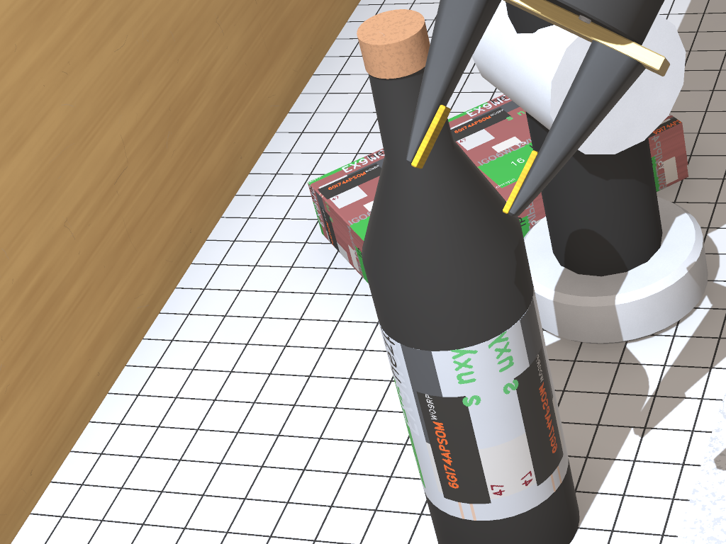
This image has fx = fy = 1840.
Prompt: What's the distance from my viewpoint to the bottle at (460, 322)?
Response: It's roughly 843 mm from the lens.

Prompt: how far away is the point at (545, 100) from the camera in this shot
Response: Its depth is about 969 mm.

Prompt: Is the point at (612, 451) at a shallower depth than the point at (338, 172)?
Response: Yes.

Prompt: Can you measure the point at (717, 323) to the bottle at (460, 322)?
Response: Close to 272 mm.

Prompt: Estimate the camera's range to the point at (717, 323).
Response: Roughly 1062 mm from the viewpoint.

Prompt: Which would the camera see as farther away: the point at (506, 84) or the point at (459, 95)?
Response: Looks like the point at (459, 95).

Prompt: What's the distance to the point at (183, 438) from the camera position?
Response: Roughly 1083 mm.

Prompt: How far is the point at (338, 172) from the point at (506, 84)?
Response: 215 mm or so.

